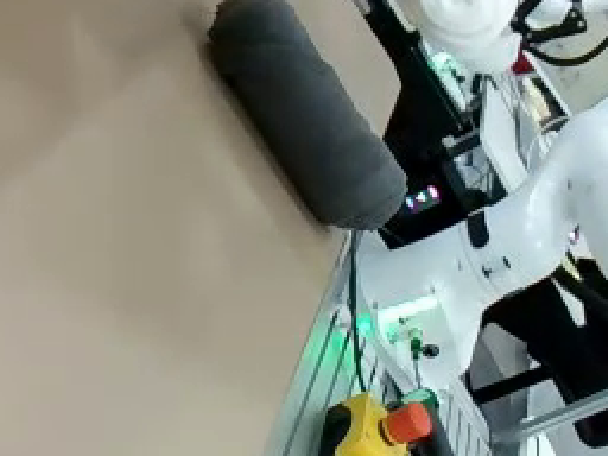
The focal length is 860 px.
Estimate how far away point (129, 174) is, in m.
0.503
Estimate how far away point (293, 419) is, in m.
0.837
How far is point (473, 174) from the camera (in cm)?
237.4
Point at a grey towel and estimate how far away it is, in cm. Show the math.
Location: (338, 162)
Opposite edges: (264, 139), (343, 86)
Apparent size = sqrt((343 - 264)**2 + (139 - 86)**2) = 95 px
Actual size ~ 7.5 cm
Depth = focal length * actual size / apparent size = 860 * 7.5 / 95 = 67.9 cm
